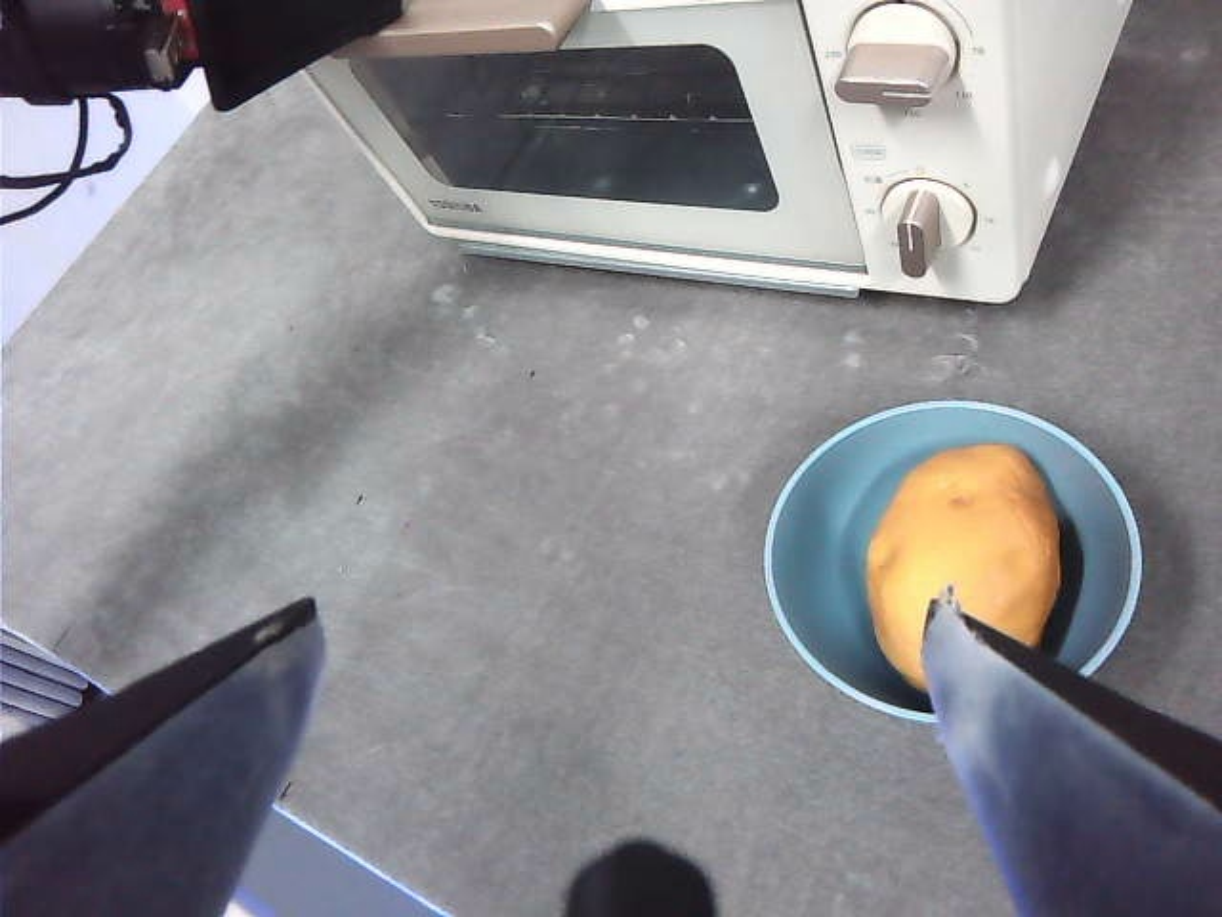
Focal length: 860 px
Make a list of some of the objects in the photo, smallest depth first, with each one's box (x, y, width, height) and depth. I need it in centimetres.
- white toaster oven: [311, 0, 819, 302], 34.3 cm
- blue bowl: [766, 401, 376, 321], 35.1 cm

